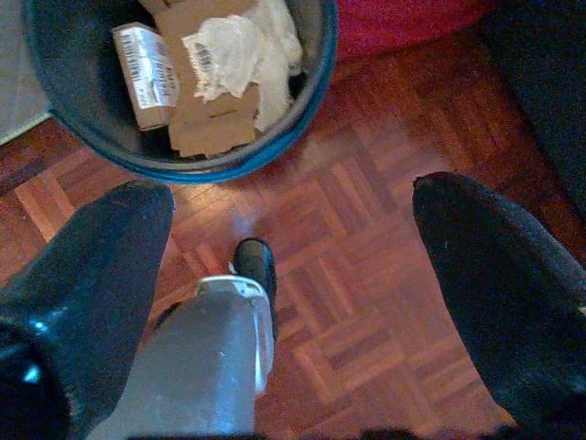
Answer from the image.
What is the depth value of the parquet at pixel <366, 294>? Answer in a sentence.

The parquet at pixel <366, 294> has a depth from the camera of 633 millimeters.

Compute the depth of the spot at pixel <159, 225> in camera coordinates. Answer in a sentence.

Along the camera's viewing axis, the spot at pixel <159, 225> is 92 millimeters out.

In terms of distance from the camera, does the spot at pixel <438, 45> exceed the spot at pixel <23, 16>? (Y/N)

Y

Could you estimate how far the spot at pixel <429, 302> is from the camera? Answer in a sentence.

Measured from the camera, the spot at pixel <429, 302> is 632 millimeters away.

